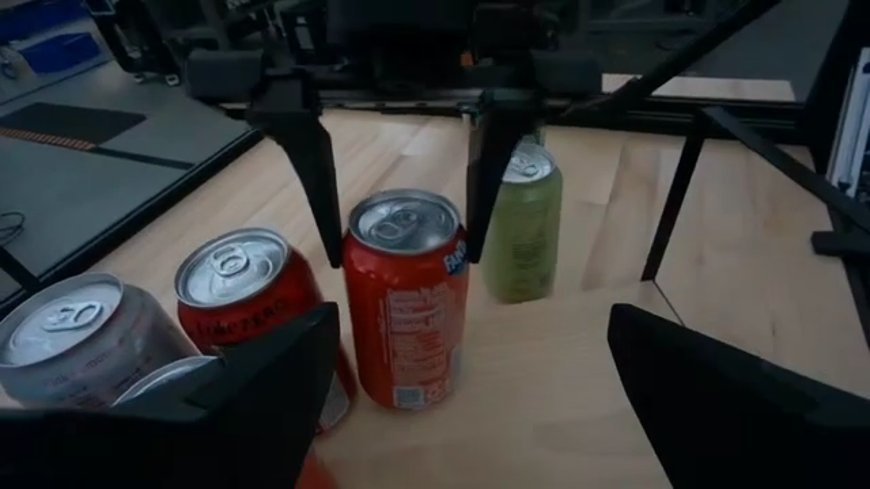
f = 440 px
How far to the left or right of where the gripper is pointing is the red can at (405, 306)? 0.025 metres left
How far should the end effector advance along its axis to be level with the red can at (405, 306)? 0.087 metres
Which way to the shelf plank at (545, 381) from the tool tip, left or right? right
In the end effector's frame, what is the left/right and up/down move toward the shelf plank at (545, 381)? 0.059 metres right and 0.122 metres down
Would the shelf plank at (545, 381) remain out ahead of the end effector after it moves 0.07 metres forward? yes
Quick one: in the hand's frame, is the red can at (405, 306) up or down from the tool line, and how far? 0.040 metres down
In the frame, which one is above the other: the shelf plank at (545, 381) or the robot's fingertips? the robot's fingertips
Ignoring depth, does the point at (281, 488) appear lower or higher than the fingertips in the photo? lower
